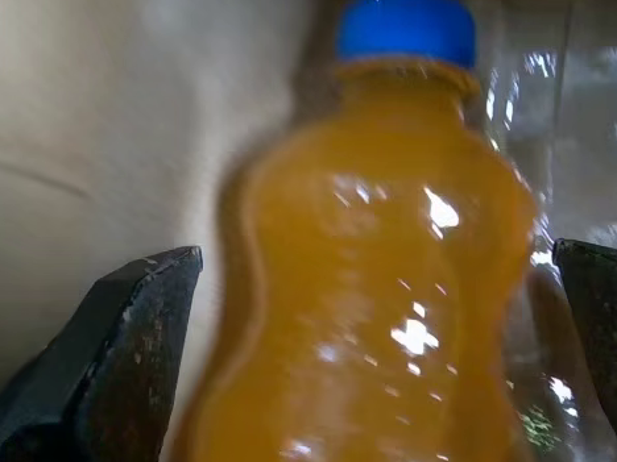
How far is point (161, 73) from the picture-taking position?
106 mm

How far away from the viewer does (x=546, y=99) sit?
115mm

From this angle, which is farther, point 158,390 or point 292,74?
point 292,74

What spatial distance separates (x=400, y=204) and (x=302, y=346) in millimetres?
29

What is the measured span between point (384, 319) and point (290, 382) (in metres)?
0.018

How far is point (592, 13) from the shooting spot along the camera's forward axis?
0.113 metres

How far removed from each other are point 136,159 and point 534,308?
8.4 centimetres

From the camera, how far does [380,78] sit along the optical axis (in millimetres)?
95

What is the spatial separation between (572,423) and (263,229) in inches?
2.70

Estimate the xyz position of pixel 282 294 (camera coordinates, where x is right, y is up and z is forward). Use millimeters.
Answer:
(-4, -11, 92)

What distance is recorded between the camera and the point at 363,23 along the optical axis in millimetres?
96

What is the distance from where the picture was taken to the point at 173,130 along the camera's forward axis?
0.357 feet

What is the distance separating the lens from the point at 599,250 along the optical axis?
0.289 feet

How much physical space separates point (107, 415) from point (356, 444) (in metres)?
0.037

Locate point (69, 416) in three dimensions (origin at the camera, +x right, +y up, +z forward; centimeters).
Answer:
(-2.6, -2.0, 5.9)

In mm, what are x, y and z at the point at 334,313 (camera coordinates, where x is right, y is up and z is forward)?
(4, -14, 87)

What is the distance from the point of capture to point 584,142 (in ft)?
0.371

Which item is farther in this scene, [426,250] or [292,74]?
[292,74]

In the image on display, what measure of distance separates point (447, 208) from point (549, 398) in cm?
4.4

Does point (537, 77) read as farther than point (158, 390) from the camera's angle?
Yes

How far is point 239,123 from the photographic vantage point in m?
0.118
